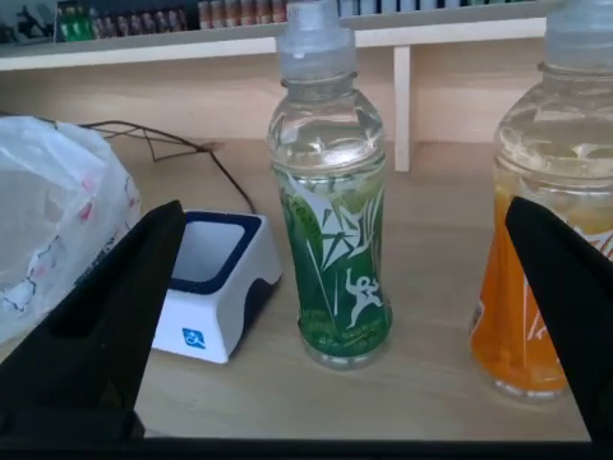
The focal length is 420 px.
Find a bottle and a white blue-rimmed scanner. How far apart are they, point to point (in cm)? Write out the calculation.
Bottle: at (326, 132), depth ≈ 22.4 cm
White blue-rimmed scanner: at (226, 274), depth ≈ 31.4 cm
Difference in the image plane ≈ 11.3 cm
Depth difference = 31.4 - 22.4 = 9.0 cm
Distance = sqrt(difference in the image plane^2 + depth difference^2) = sqrt(11.3^2 + 9.0^2) = 14.4 cm
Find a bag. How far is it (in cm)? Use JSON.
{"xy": [26, 198], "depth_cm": 54.8}
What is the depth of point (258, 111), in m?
0.71
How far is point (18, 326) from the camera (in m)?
0.35
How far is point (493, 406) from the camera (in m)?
0.28
